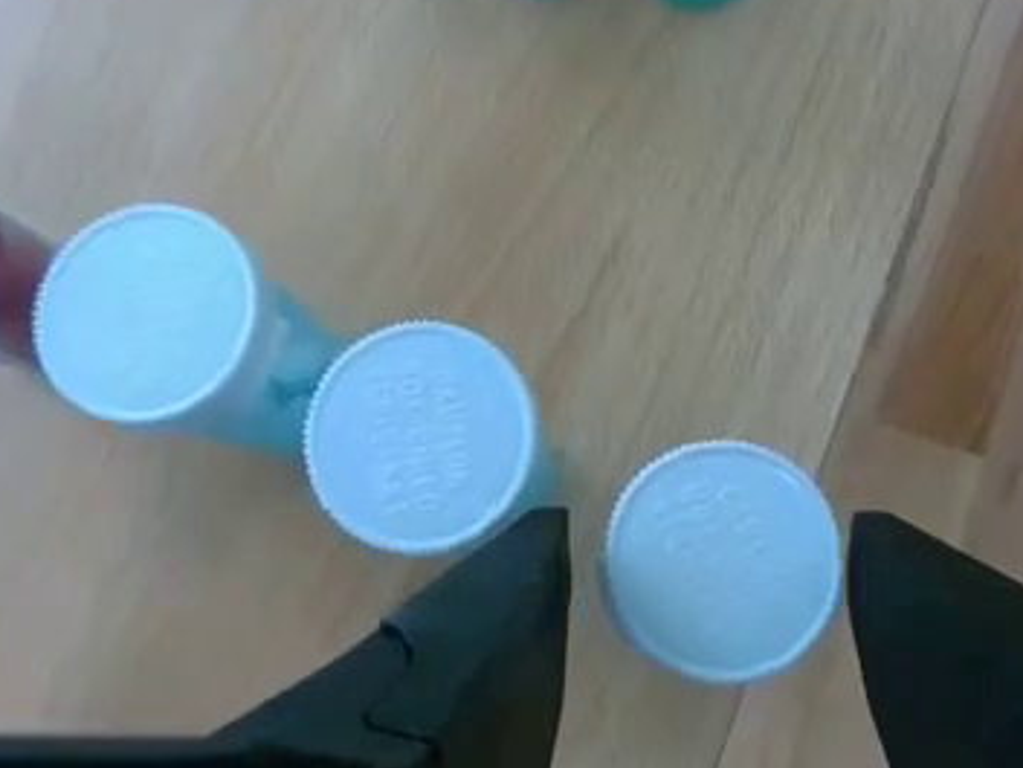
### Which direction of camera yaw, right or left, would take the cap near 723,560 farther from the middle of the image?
left

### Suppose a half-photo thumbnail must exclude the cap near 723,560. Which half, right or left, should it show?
left

